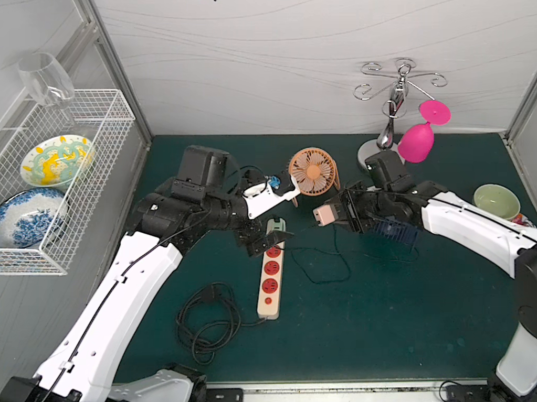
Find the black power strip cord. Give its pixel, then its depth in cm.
(221, 321), 84.0 cm
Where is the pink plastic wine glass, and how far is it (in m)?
(416, 143), 0.999 m
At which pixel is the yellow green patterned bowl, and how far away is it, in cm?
(59, 162), 72.5 cm
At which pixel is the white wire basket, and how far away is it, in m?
(29, 199), 0.641 m
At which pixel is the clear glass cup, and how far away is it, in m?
(39, 71), 0.647 m
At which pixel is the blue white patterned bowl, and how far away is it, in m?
(27, 218), 0.645 m
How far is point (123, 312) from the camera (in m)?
0.425
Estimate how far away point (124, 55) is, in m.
1.049
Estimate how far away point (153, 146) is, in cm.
124.3
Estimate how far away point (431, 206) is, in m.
0.630
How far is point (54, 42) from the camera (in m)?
0.836
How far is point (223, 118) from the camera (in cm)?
122.3
